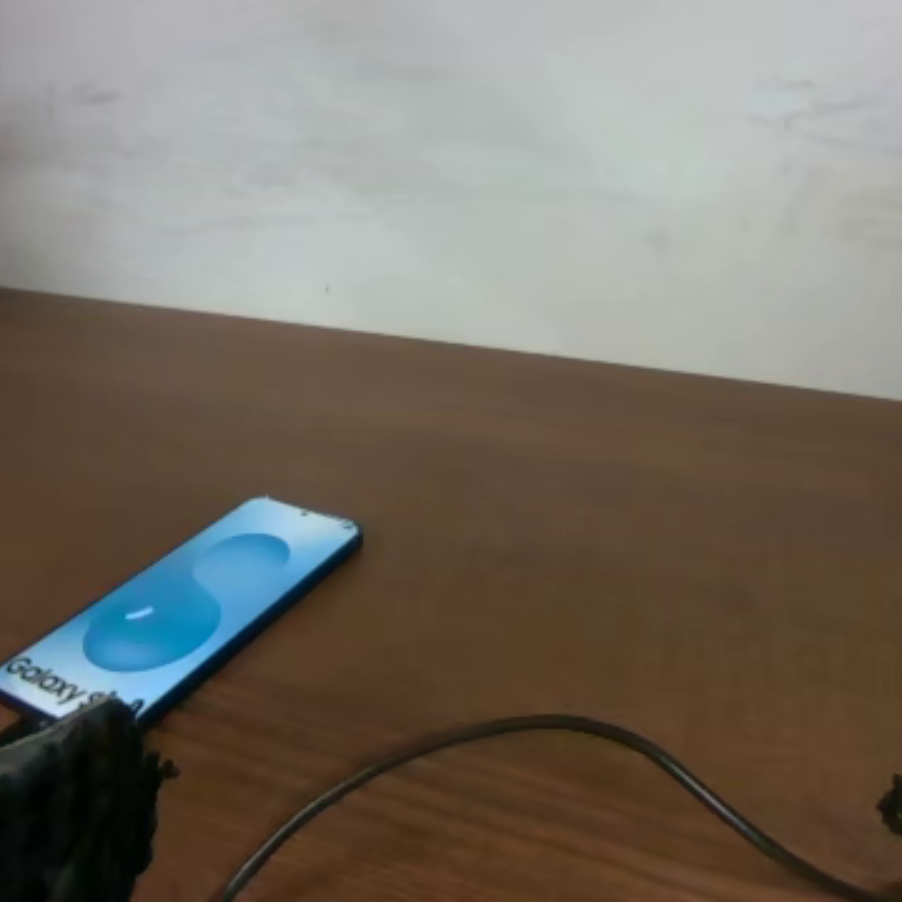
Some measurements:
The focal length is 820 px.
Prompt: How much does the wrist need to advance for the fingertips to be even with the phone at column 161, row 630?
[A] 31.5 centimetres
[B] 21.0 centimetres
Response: B

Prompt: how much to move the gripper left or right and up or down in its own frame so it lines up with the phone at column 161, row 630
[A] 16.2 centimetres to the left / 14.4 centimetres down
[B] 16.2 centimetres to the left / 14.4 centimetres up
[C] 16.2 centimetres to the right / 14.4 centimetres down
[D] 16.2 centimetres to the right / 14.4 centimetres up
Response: A

